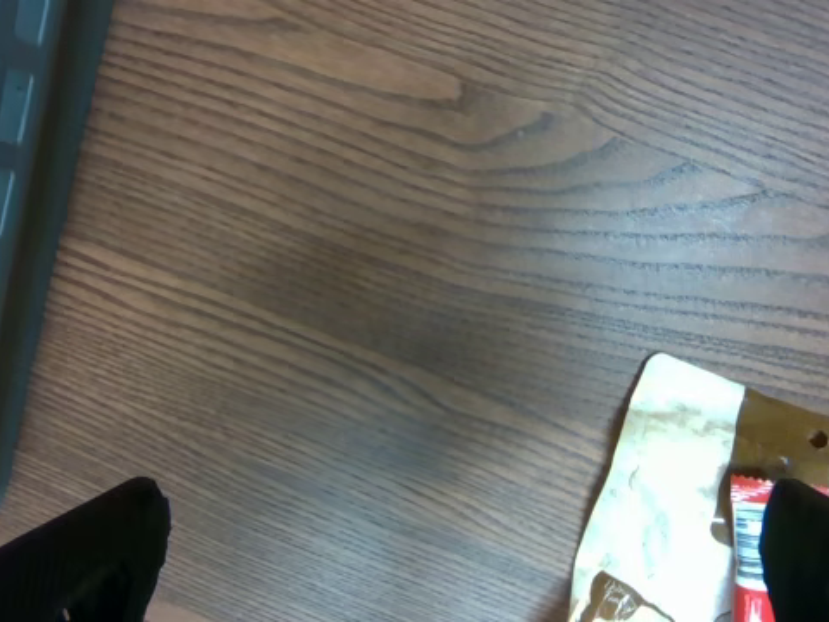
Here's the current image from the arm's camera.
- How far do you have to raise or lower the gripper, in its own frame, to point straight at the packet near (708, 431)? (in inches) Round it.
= down 3
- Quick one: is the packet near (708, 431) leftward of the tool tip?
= No
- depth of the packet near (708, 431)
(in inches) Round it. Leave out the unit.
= 9
